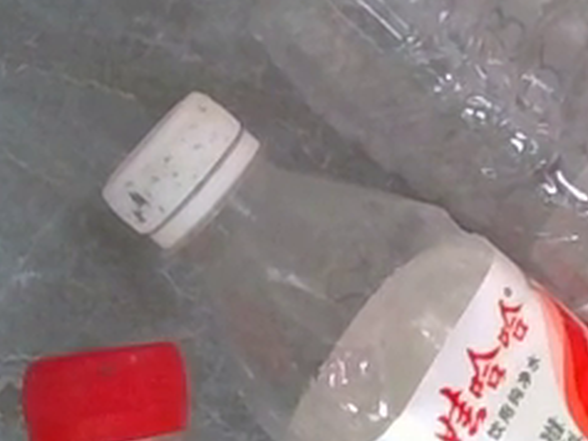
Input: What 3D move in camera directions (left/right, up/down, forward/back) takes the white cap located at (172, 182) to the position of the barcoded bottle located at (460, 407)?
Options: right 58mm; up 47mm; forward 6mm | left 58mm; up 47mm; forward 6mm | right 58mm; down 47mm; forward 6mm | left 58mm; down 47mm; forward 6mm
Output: right 58mm; down 47mm; forward 6mm
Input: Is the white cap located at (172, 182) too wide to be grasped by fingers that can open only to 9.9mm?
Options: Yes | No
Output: Yes
